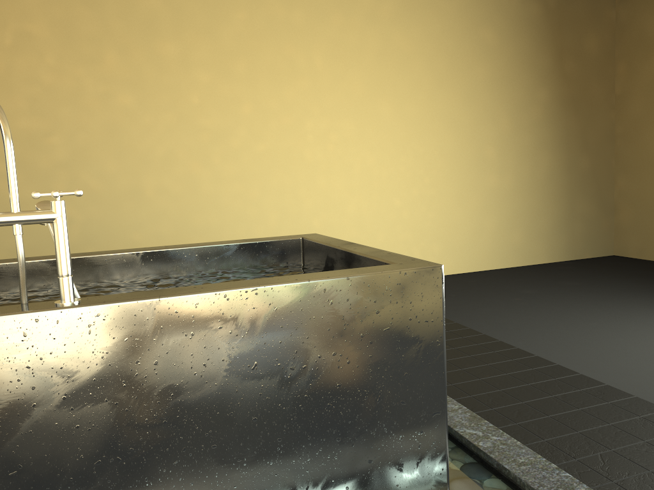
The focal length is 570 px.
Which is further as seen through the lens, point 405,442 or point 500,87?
point 500,87

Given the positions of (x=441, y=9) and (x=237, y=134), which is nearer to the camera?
(x=237, y=134)

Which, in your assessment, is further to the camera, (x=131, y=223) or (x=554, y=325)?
(x=131, y=223)

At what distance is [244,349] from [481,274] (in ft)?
14.4

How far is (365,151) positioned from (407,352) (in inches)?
146

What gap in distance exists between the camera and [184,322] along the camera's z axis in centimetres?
129

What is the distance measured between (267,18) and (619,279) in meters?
3.68

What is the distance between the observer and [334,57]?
4865 millimetres

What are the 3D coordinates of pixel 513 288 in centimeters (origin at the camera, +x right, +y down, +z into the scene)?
(154, 43, 468)

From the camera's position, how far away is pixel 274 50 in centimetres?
468

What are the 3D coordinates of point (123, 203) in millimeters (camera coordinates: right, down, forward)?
(-1577, -253, 4391)

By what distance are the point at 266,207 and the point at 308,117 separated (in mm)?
853

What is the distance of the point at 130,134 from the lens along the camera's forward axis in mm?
4362

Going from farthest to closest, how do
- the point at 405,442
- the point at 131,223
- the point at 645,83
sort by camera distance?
the point at 645,83 → the point at 131,223 → the point at 405,442

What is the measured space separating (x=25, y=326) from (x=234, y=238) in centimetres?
353

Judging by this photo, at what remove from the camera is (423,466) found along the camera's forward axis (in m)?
1.54

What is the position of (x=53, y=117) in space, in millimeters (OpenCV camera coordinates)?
(-2017, -880, 4174)

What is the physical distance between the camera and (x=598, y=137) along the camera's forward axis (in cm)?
591

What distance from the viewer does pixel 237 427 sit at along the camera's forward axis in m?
1.35

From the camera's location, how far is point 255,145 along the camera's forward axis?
4.70 metres

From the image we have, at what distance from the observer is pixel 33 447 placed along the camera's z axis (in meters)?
1.21

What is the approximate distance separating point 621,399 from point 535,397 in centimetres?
35

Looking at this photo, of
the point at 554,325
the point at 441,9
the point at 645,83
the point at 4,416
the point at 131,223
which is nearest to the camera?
the point at 4,416
